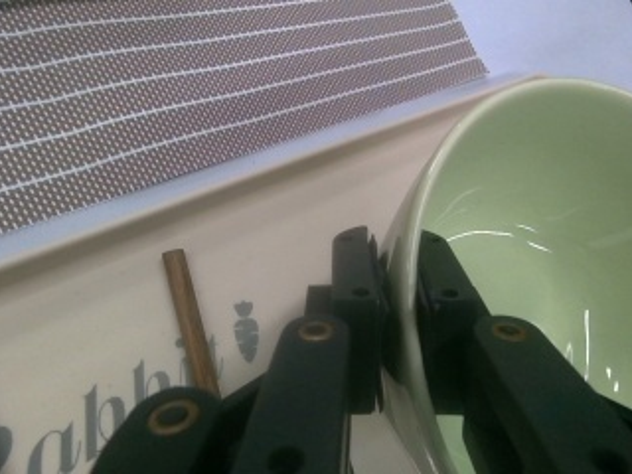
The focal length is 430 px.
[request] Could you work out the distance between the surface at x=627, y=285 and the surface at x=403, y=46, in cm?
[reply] 15.9 cm
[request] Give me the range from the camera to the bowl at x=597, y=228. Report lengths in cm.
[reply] 15.1 cm
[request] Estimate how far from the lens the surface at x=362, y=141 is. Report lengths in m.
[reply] 0.182 m
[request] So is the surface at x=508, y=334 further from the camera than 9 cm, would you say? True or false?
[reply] False
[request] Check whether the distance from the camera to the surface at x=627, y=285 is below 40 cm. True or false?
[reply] True
